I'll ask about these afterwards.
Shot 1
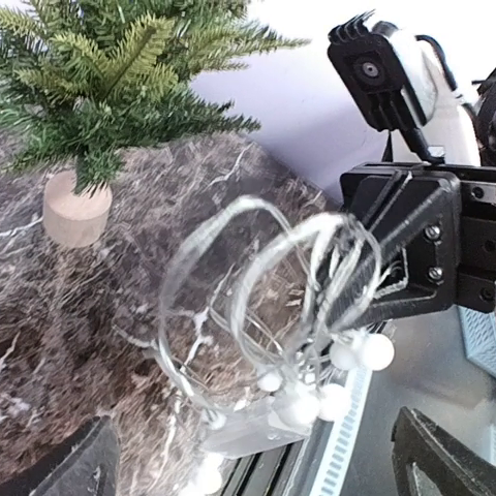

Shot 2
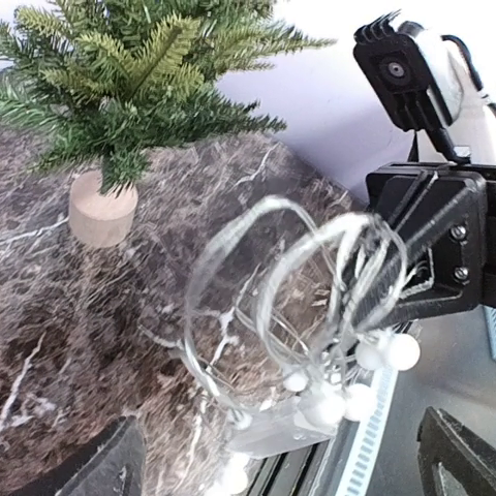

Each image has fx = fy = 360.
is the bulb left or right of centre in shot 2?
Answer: right
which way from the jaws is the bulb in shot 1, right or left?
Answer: right
